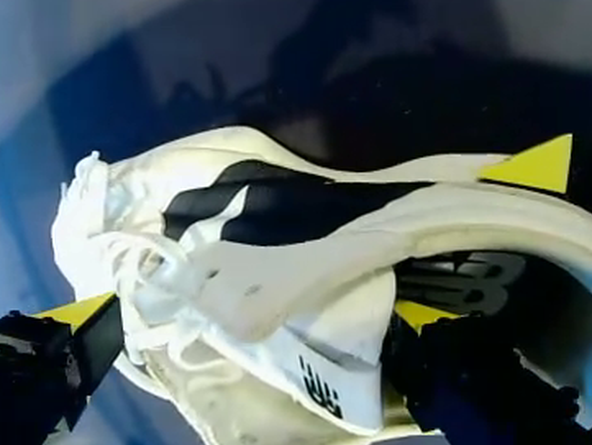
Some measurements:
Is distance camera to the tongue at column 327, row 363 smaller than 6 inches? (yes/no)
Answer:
yes
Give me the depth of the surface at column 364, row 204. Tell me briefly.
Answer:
Its depth is about 3.9 inches.
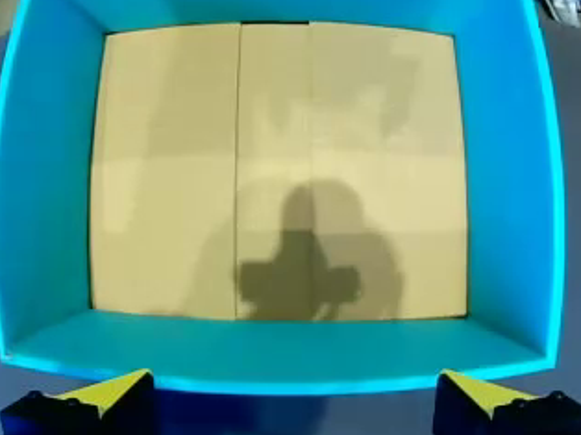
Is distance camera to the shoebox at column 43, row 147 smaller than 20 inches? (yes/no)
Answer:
yes
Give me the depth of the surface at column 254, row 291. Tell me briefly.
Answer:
Its depth is about 13.3 inches.
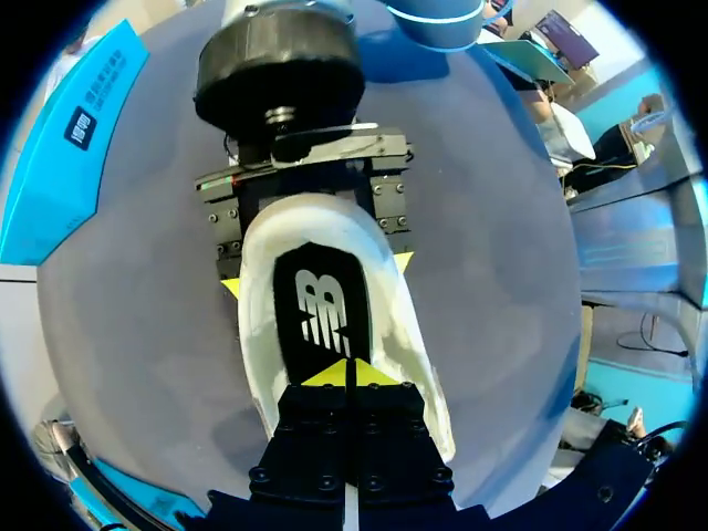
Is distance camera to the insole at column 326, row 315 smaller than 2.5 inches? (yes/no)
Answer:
no
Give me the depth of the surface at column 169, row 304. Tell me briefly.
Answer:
Its depth is about 6.5 inches.
